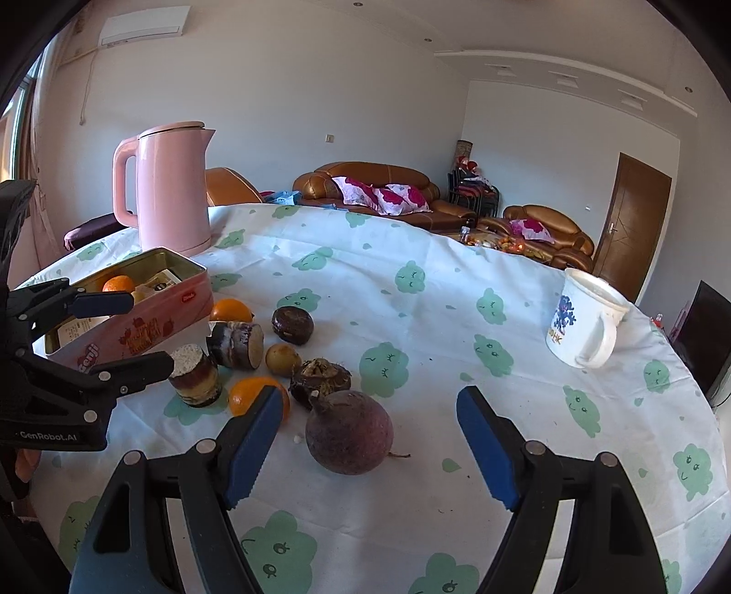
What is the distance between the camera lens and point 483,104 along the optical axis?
10.870ft

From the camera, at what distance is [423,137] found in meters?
3.346

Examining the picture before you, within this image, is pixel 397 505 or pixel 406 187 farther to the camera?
pixel 406 187

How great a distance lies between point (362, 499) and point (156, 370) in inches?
5.42

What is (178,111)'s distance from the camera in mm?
1438

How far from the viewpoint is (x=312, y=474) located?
0.146 meters

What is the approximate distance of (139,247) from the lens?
0.400 m

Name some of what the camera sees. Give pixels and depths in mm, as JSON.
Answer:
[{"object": "white mug", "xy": [583, 320], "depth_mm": 243}, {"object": "dark purple fruit", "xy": [350, 432], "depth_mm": 132}]

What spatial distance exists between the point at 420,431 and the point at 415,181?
3.562m

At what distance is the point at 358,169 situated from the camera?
2.693 meters

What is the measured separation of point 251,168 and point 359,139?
1.330 meters

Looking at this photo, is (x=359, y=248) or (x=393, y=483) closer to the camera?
(x=393, y=483)

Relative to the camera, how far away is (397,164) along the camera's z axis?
3296mm

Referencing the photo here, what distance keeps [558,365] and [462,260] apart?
0.672 feet

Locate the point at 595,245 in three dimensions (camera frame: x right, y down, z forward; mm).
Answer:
(3157, -963, 2875)

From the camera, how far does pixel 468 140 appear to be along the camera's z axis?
3.771 meters

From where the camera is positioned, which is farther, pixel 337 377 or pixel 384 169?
pixel 384 169

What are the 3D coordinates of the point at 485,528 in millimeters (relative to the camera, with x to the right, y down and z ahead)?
(70, 127, 120)
